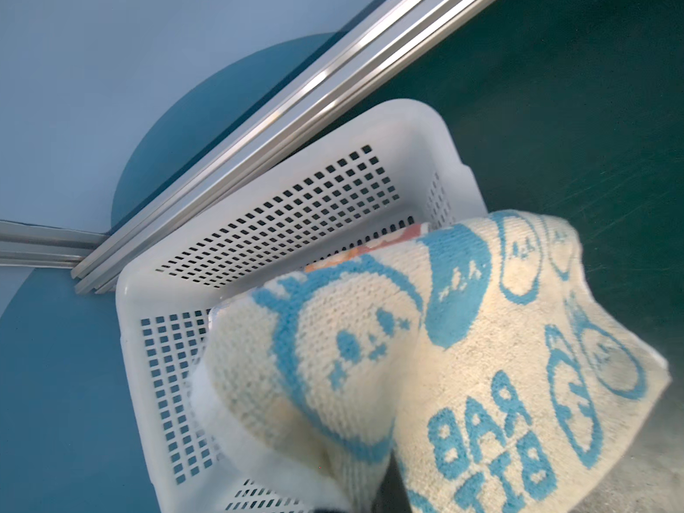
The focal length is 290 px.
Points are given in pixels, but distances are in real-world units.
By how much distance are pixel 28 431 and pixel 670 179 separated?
24.07 inches

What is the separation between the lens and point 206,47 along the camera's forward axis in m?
0.238

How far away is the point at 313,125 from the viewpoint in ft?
0.989

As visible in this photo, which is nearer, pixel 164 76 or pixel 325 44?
pixel 164 76

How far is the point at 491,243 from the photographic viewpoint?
11.1 cm

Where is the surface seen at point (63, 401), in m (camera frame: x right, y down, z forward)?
(-0.304, 0.149, 0.334)

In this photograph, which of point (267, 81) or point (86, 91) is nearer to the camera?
point (86, 91)

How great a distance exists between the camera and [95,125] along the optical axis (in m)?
0.268

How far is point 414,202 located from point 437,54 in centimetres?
14.0

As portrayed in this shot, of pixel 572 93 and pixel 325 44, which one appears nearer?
pixel 572 93

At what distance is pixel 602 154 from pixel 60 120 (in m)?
0.439

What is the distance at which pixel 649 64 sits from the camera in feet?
0.709

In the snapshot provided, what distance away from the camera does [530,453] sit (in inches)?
4.53

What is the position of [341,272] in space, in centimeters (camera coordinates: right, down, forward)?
(0.0, 0.4, 8.0)

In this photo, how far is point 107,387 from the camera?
1.212 ft

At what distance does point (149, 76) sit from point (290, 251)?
18.3cm

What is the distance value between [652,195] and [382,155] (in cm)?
21.1

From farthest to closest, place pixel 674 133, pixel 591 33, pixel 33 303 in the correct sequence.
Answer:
pixel 33 303 → pixel 591 33 → pixel 674 133

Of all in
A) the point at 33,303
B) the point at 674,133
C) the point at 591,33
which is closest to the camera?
the point at 674,133

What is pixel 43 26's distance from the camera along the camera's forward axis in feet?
0.628

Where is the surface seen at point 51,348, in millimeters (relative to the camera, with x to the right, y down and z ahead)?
(-327, 97, 346)

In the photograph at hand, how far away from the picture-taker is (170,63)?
0.784 ft

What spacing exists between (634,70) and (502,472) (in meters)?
0.294
